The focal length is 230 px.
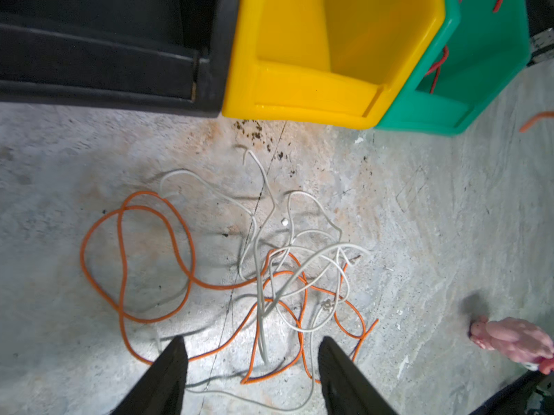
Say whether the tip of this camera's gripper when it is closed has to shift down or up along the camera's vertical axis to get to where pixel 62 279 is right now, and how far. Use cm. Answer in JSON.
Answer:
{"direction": "up", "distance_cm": 1.9}

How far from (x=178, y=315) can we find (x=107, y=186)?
0.080 meters

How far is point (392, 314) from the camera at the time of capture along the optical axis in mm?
231

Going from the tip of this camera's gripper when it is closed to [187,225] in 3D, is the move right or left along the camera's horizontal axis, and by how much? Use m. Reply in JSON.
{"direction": "left", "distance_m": 0.045}

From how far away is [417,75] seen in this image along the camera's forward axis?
0.164 meters

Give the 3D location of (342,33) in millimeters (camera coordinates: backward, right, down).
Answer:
(-191, 50, -126)

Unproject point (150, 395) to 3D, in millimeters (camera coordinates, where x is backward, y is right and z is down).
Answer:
(-58, -34, 48)

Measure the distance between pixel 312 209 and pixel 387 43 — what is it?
0.113 metres

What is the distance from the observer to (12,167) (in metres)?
0.099

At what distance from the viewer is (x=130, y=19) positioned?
0.127 metres

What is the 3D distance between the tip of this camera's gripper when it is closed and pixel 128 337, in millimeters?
77

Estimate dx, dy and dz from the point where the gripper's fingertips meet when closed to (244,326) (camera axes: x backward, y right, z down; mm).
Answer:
(-62, -11, 22)

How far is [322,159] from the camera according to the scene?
19.8 cm

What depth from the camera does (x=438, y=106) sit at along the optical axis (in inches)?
8.12

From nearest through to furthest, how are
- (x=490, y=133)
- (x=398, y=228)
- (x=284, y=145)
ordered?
(x=284, y=145) → (x=398, y=228) → (x=490, y=133)

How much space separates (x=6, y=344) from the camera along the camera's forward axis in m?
0.093

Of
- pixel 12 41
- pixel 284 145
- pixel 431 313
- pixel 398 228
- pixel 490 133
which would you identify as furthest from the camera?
pixel 490 133

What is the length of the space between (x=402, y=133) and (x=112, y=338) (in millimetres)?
289

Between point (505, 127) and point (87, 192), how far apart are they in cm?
51.0

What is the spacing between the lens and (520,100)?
409 millimetres

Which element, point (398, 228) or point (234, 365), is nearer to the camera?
point (234, 365)

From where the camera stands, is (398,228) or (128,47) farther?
(398,228)

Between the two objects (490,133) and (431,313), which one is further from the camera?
(490,133)

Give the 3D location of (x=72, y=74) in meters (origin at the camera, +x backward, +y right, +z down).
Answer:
(-0.086, -0.082, -0.050)

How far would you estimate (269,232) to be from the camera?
0.552ft

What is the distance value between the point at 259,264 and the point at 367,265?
108 mm

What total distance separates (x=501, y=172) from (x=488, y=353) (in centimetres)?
22.6
